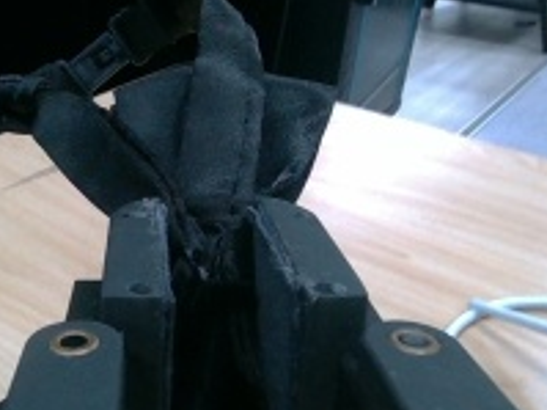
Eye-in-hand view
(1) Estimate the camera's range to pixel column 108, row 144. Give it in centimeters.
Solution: 11.4 centimeters.
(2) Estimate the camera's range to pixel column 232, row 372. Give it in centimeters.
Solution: 9.2 centimeters.
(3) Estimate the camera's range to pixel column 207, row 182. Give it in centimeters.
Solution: 11.0 centimeters.
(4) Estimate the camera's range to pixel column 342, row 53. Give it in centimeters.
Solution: 146.7 centimeters.
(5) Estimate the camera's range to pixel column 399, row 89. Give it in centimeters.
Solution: 204.2 centimeters.
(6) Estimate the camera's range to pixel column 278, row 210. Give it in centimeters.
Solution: 10.0 centimeters.
